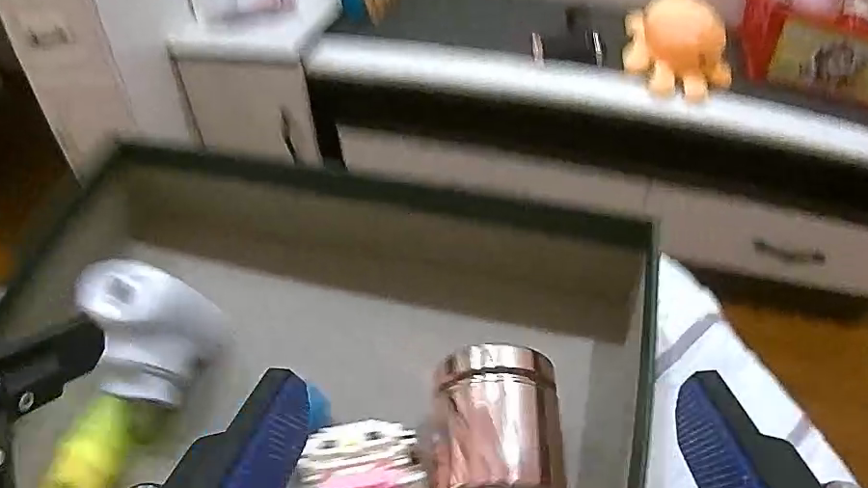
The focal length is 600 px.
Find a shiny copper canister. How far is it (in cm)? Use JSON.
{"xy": [498, 447], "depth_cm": 18.4}
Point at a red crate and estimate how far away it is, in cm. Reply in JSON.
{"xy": [846, 59], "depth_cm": 92.0}
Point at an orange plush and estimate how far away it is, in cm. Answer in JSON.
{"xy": [674, 37], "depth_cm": 91.1}
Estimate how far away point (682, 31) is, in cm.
90.3
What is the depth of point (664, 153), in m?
0.999
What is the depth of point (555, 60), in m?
1.001
